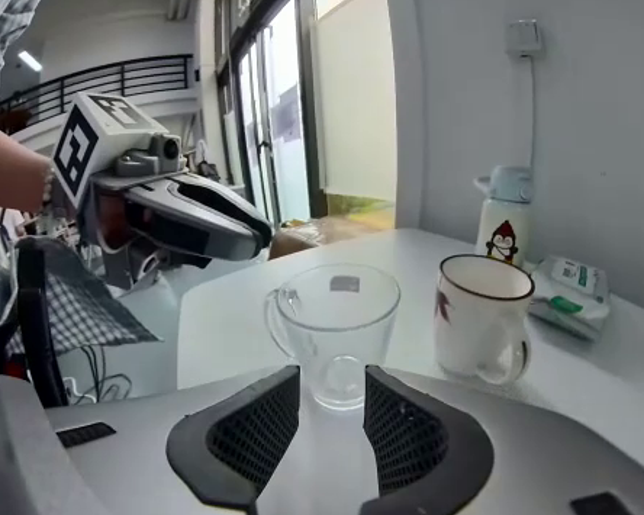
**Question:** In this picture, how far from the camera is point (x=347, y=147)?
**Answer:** About 1280 mm from the camera.

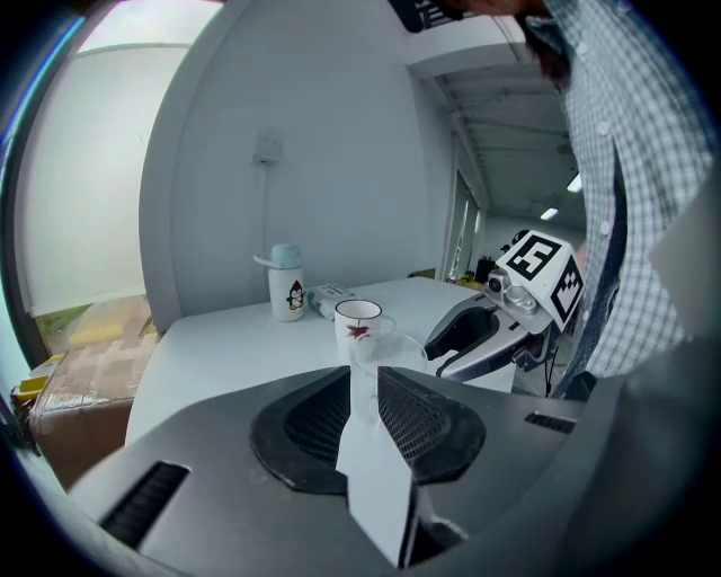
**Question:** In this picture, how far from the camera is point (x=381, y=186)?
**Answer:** About 840 mm from the camera.

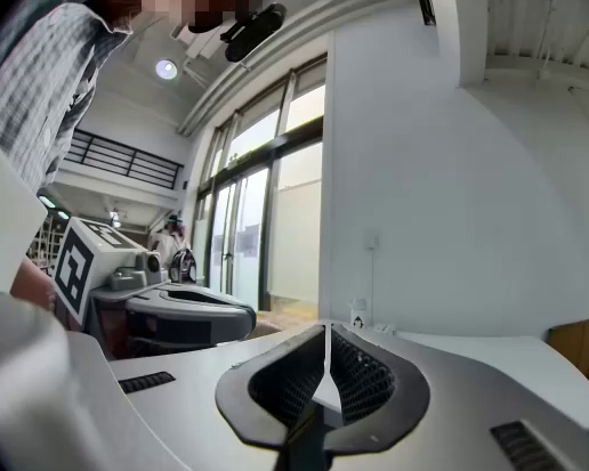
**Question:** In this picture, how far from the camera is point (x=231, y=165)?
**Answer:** About 3016 mm from the camera.

